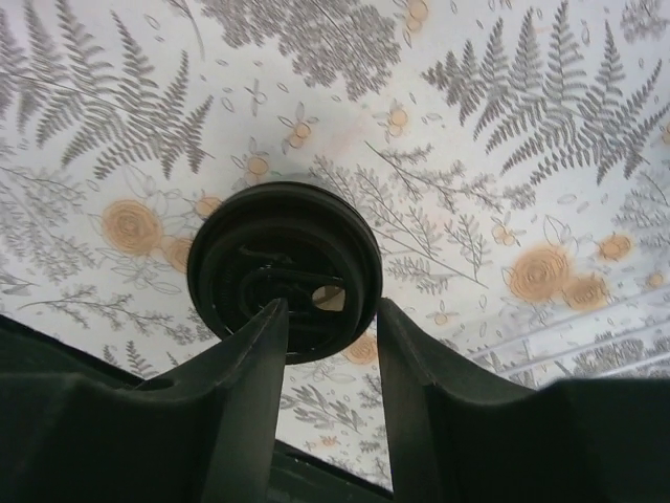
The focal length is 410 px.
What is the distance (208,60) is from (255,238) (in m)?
0.140

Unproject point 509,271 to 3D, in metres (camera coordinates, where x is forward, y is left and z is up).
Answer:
(0.297, -0.126, -0.011)

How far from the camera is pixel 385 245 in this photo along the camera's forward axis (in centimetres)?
28.8

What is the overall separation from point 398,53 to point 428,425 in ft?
0.763

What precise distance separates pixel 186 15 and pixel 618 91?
10.43 inches

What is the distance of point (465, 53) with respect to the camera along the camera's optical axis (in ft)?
0.801

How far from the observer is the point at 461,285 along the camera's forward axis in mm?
301

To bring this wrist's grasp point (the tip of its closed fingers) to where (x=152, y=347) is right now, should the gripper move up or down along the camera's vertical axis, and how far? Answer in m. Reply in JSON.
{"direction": "down", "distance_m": 0.051}

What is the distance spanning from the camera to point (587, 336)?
1.047ft

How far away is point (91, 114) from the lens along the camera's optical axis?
0.831 feet

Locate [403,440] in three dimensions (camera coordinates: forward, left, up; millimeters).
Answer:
(92, -15, -41)

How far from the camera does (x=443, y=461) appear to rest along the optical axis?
0.060 m

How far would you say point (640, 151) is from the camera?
26.7cm

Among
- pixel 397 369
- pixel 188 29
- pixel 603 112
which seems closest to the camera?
pixel 397 369

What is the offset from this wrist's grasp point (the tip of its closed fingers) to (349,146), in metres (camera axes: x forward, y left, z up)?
(0.114, -0.010, 0.089)

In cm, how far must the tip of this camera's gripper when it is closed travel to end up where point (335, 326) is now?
3.7

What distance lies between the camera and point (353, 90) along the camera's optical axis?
0.251m

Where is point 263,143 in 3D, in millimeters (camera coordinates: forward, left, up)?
(261, 46, 72)

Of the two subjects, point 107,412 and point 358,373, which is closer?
point 107,412

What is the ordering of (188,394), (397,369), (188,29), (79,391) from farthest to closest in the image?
(188,29) > (397,369) > (188,394) > (79,391)

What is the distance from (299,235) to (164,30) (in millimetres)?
166

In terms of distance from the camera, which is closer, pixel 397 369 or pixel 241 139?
pixel 397 369

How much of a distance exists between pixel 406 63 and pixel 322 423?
281 mm

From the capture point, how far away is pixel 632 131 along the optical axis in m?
0.262

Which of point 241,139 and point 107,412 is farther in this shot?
point 241,139

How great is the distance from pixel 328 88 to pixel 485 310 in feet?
0.637

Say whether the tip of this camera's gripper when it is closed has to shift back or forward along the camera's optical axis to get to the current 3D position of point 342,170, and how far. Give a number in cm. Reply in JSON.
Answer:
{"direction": "forward", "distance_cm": 11.9}
